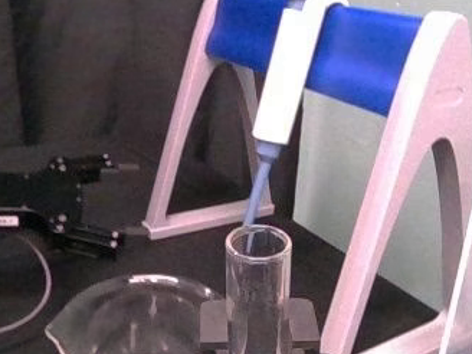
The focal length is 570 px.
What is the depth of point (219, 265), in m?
0.58
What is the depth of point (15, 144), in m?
0.87
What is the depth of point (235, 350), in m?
0.14
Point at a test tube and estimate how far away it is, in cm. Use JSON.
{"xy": [258, 248], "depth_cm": 14.7}
